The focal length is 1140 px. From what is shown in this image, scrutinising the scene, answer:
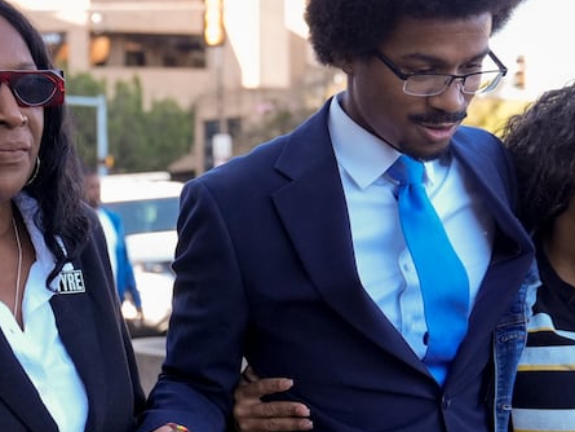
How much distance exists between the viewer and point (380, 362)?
104 inches

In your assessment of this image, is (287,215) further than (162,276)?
No

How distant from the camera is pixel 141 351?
26.3 feet

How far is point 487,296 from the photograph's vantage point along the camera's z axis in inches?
107

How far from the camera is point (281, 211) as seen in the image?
2.72m

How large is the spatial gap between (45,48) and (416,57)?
2.80 ft

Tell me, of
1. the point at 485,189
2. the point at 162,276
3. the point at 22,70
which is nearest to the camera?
the point at 22,70

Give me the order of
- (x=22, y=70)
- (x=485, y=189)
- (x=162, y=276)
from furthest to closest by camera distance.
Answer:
1. (x=162, y=276)
2. (x=485, y=189)
3. (x=22, y=70)

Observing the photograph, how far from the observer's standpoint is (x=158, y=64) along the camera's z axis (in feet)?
199

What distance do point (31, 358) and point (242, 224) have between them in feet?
2.10

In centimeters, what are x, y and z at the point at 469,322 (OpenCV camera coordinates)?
(43, 25, 271)

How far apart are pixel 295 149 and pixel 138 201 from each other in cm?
1015

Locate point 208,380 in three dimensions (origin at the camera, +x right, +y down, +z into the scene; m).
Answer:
(-0.19, 0.40, 2.75)

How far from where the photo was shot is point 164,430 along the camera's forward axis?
2.39 meters

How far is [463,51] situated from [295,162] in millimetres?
482

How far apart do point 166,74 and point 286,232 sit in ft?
181

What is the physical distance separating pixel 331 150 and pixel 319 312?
0.42 m

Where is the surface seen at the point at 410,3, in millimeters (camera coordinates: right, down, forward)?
(289, -502, 2720)

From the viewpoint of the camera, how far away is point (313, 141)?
2.85 m

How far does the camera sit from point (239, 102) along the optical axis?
171 ft

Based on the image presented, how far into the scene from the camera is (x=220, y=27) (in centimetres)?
1800
